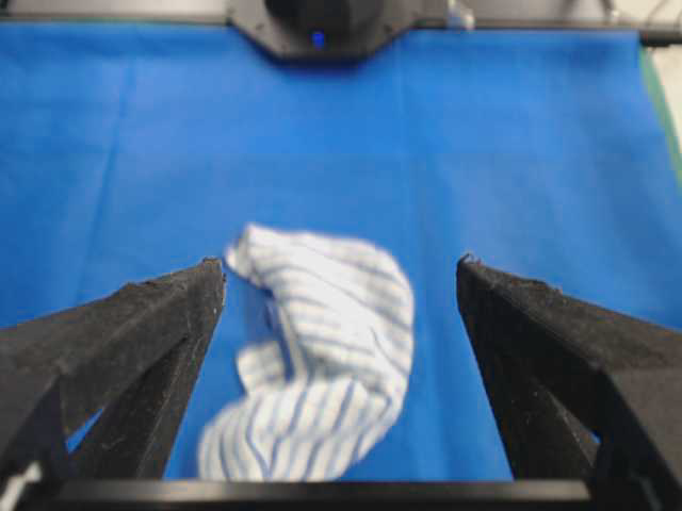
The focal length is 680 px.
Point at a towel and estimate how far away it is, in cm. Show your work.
Position in the image: (331, 352)
Edges: (239, 352), (409, 378)
Size in pixels = √((409 - 239)² + (378 - 352)²) = 172 px
Actual size ≈ 12.2 cm
Depth = focal length · actual size / size in pixels = 680 · 12.2 / 172 = 48.2 cm
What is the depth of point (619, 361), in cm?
9.4
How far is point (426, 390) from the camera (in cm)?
48.3
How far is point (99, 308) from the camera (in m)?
0.12
